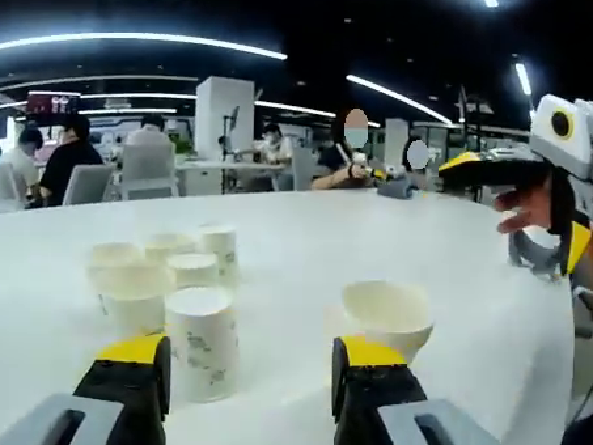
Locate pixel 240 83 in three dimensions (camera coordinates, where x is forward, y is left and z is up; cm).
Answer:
(447.3, 95.1, 251.1)

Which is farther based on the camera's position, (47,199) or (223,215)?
(47,199)

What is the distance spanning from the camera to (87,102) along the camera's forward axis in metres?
4.039

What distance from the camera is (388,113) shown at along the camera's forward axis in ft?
16.498

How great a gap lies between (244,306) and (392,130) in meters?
5.450

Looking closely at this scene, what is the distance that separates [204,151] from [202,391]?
188.16 inches

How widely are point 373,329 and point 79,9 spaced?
376.9 cm

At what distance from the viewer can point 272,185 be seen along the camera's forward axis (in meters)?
3.503

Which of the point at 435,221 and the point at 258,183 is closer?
the point at 435,221

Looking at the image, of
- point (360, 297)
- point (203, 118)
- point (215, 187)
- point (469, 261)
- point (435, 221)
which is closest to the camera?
point (360, 297)

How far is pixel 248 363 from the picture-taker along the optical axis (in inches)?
9.26

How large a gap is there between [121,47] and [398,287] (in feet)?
15.951

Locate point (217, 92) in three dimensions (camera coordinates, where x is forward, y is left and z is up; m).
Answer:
(4.324, 1.317, 2.281)

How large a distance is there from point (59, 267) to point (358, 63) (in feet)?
15.450

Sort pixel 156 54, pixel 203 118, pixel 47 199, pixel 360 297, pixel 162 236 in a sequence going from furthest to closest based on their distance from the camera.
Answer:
pixel 203 118 → pixel 156 54 → pixel 47 199 → pixel 162 236 → pixel 360 297

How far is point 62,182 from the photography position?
4.381 feet

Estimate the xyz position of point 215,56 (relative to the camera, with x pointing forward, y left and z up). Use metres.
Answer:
(3.964, 1.294, 2.824)

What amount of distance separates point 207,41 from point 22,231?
144.46 inches

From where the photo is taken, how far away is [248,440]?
0.151 meters

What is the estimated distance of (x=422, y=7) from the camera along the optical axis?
2057 mm

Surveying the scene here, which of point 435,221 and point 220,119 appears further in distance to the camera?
point 220,119

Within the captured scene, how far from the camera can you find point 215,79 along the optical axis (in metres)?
4.249

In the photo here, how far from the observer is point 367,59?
3742 mm
